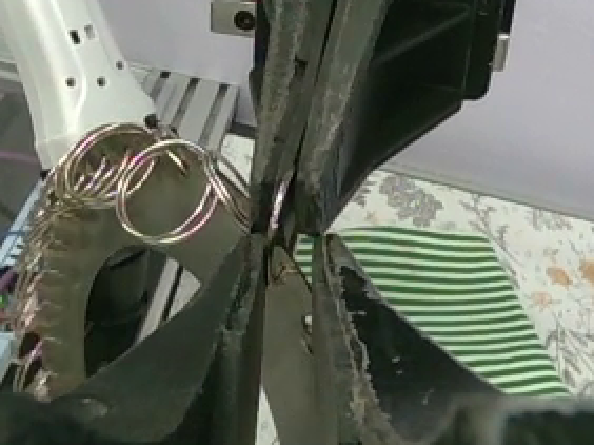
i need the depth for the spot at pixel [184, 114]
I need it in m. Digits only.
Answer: 0.769
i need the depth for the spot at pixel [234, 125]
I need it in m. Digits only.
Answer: 0.799
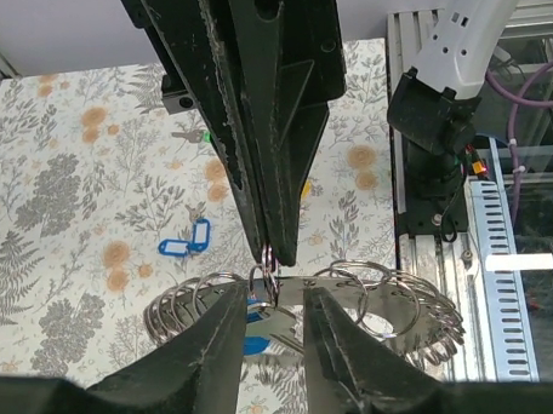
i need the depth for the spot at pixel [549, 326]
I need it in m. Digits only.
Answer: 0.476
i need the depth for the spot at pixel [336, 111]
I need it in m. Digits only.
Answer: 0.697
